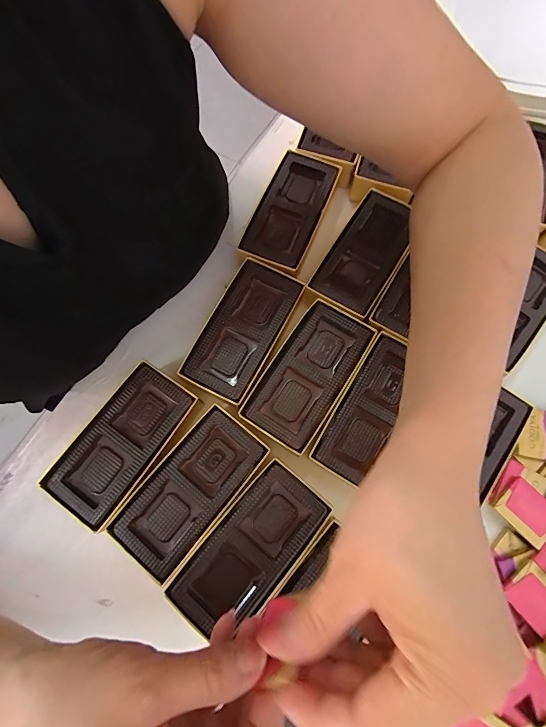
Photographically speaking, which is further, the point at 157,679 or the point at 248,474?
the point at 248,474

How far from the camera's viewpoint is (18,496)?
0.911ft

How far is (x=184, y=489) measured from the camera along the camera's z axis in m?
0.250

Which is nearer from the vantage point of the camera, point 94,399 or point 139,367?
point 139,367

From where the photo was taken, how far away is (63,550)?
0.268 meters

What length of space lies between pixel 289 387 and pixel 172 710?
0.611 ft

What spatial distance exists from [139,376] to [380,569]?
0.690 feet

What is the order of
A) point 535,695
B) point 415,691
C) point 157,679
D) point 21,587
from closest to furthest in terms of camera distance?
point 415,691
point 157,679
point 535,695
point 21,587

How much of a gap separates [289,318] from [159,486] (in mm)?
161

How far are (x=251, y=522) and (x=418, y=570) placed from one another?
143mm

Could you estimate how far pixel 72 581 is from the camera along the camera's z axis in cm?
26.1

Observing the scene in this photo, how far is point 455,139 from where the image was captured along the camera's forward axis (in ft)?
0.626

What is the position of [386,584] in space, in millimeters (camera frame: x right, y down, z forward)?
(42, 82, 129)

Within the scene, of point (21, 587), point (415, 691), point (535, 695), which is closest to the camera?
point (415, 691)

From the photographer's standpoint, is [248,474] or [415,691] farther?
[248,474]

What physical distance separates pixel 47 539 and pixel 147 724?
186 mm

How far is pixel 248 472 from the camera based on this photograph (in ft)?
0.830

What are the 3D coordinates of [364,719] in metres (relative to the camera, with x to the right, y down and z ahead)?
(0.031, 0.121, 0.118)

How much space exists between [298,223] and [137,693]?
31.5 cm

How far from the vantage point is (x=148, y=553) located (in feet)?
0.782

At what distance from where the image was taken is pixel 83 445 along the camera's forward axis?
0.260 metres

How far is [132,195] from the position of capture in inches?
9.79

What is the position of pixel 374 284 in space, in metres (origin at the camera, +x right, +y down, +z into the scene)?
(0.087, -0.067, 0.296)
